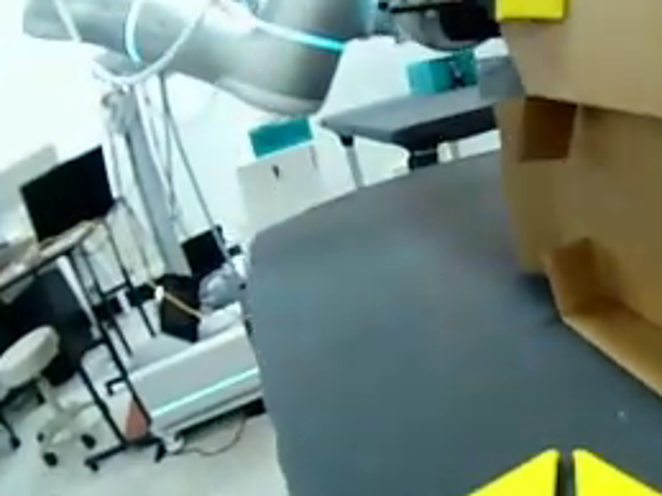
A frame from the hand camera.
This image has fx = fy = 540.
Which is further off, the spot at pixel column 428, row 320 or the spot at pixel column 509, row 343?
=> the spot at pixel column 428, row 320
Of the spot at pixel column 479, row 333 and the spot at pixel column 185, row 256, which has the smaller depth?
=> the spot at pixel column 479, row 333
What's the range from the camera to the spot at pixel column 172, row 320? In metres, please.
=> 1.719m
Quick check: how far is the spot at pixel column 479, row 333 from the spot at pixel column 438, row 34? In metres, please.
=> 0.203m
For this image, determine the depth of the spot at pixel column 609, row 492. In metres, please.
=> 0.080m
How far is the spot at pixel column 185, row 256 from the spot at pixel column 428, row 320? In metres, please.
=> 1.762m
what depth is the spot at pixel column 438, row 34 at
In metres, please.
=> 0.340m
